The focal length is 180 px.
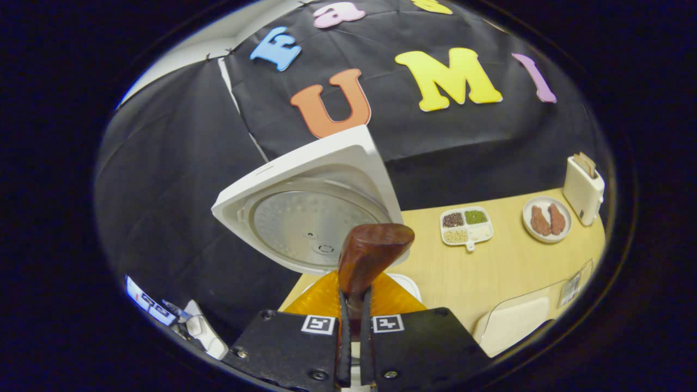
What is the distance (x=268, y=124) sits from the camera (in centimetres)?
70.5

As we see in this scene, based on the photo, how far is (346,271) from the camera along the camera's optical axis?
9.1 centimetres

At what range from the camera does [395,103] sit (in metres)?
0.548

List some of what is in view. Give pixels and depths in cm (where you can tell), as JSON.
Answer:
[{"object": "toaster", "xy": [584, 188]}, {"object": "divided snack tray", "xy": [467, 225], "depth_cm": 45.7}, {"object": "plate", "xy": [546, 219]}]

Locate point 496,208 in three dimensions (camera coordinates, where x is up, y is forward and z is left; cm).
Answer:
(-3.5, 45.5, -51.6)

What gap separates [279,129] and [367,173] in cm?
75.8

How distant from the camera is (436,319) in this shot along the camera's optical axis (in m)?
0.057

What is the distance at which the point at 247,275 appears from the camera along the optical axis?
88.6 centimetres

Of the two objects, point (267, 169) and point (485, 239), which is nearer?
point (267, 169)

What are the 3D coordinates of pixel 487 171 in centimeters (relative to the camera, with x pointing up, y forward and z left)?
(13.1, 54.1, -56.1)

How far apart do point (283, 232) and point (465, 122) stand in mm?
700

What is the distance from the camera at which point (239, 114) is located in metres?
0.667

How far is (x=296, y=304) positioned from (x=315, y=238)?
0.442ft

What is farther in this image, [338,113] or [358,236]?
[338,113]

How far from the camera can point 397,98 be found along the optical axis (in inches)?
20.95

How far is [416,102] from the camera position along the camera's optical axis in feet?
1.706

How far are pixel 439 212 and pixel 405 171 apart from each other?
228mm
